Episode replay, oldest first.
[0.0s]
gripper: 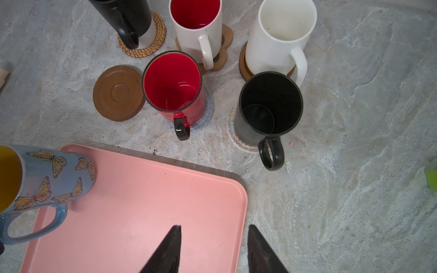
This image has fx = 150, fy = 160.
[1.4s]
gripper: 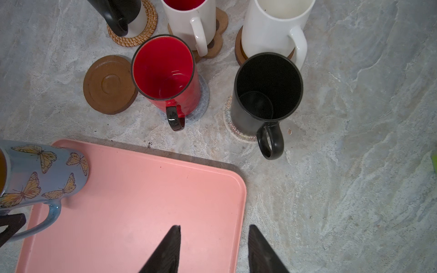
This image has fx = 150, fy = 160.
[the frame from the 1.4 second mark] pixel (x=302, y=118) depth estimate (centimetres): 27.9
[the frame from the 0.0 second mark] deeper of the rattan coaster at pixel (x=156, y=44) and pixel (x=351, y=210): rattan coaster at pixel (x=156, y=44)
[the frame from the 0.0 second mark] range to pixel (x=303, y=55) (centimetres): 22.1
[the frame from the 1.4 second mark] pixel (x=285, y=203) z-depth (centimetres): 26.6
